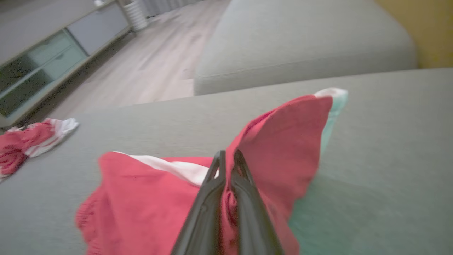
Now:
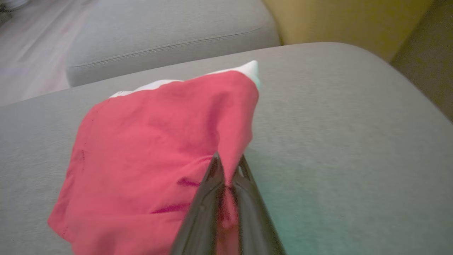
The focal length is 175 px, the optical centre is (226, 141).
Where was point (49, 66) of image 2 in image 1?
[160, 75]
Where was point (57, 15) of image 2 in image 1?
[168, 35]
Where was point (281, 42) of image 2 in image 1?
[419, 65]
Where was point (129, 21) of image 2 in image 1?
[256, 40]
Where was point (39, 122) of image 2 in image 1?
[196, 119]
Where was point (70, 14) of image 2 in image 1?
[178, 35]
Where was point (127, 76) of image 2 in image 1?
[269, 88]
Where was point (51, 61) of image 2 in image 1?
[162, 72]
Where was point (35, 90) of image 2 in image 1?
[149, 93]
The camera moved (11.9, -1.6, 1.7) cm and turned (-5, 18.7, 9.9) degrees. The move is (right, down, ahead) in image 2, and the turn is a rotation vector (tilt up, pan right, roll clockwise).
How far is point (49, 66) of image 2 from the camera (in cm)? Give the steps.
Match in image 1: (160, 75)
Lens distortion: too large to triangulate
Estimated depth ≈ 107.5 cm
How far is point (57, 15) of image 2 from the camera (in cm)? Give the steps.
Match in image 1: (168, 35)
Lens distortion: too large to triangulate
Estimated depth ≈ 159.0 cm
